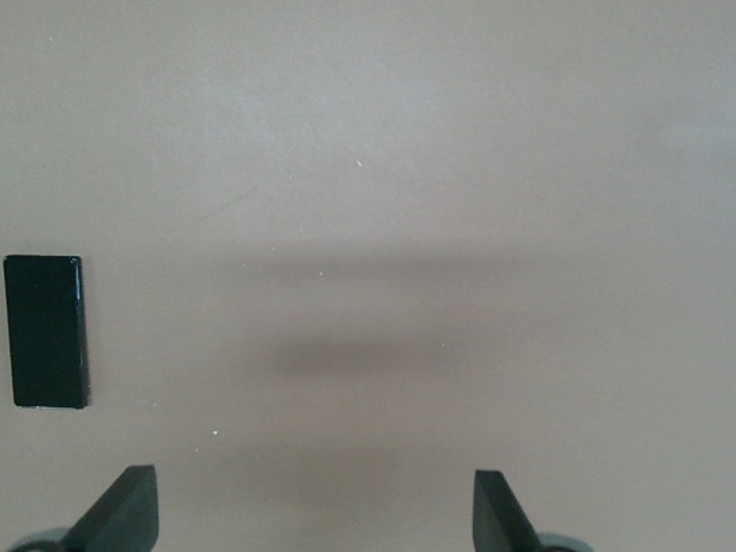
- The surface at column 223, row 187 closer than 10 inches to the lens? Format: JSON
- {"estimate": false}
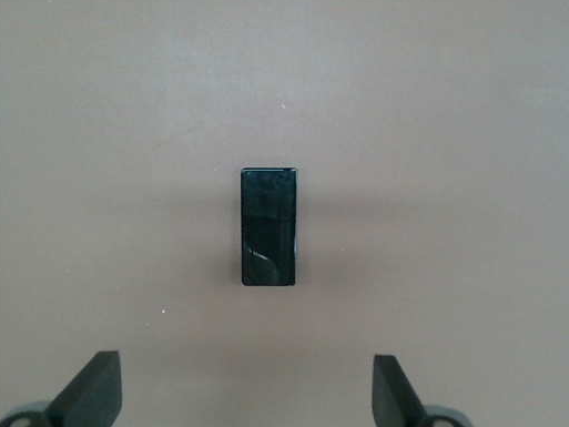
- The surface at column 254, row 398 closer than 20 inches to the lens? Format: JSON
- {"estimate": false}
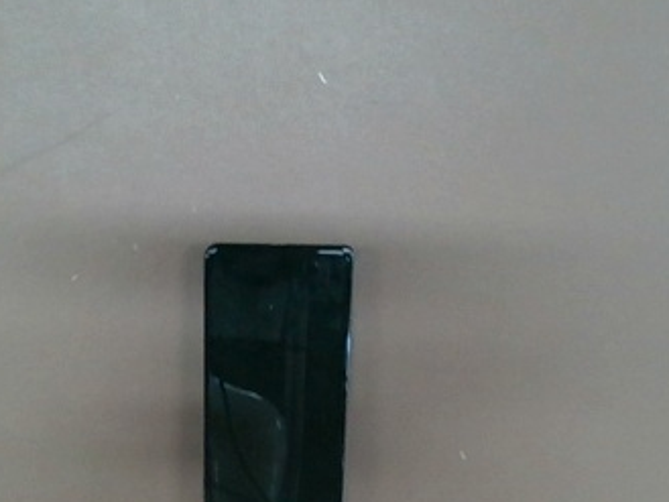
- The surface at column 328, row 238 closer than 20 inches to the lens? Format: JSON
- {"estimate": true}
